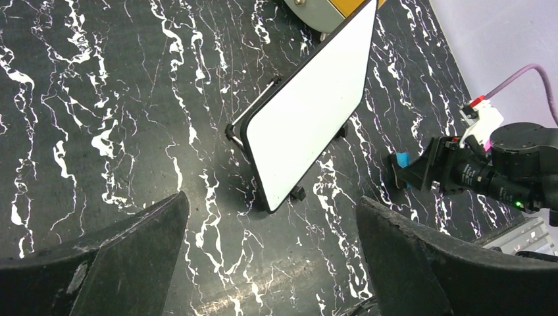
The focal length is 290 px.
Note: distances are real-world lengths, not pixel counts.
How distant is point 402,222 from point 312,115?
1.012 ft

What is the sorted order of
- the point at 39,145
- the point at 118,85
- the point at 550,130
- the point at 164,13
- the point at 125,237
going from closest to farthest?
the point at 125,237 → the point at 550,130 → the point at 39,145 → the point at 118,85 → the point at 164,13

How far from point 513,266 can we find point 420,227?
0.044 m

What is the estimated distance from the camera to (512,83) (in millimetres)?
688

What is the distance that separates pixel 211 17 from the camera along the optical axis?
51.7cm

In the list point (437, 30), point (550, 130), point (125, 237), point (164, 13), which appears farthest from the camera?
point (437, 30)

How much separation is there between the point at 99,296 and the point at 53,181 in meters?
0.382

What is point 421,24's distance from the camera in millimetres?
738

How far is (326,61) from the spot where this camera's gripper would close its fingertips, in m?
0.259

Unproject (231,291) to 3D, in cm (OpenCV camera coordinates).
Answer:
(-6.1, 19.0, 41.2)

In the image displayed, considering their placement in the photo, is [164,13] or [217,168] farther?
[164,13]

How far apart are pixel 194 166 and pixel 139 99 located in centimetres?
13.4

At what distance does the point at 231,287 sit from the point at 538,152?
0.431m

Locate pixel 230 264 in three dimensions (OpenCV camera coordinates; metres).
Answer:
(-0.064, 0.155, 0.421)

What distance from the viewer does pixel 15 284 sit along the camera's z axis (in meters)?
0.051

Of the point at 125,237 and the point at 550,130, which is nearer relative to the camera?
the point at 125,237

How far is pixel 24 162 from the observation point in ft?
1.192

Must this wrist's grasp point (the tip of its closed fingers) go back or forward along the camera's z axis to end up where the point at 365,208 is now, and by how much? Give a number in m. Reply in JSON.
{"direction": "back", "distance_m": 0.020}

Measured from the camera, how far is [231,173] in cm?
45.8

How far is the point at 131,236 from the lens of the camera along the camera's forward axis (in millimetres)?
90

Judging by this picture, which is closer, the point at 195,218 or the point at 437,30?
the point at 195,218

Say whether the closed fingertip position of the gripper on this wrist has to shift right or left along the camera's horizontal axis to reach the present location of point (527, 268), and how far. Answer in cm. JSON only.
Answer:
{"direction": "right", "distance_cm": 4.4}

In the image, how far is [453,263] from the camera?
6.5 cm

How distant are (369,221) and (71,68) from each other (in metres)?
0.473

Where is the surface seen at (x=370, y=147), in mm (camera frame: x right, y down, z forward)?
(195, -27, 573)

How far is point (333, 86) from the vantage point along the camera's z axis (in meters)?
0.406

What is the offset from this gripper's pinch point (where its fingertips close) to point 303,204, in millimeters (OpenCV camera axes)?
(52, 56, 339)
